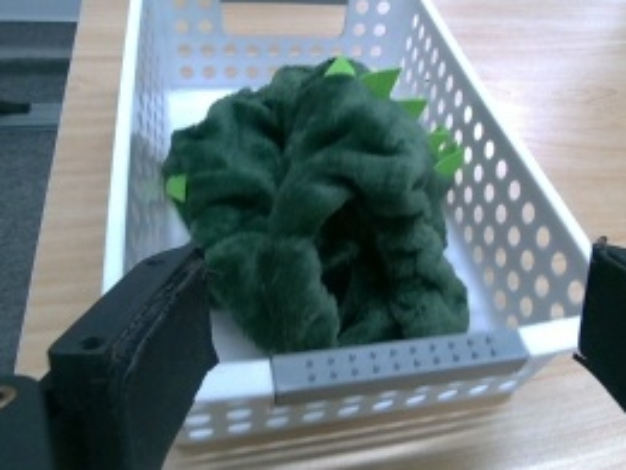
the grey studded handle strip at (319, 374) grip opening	1.3 cm
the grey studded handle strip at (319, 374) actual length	7.9 cm
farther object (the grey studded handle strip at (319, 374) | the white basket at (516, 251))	The white basket
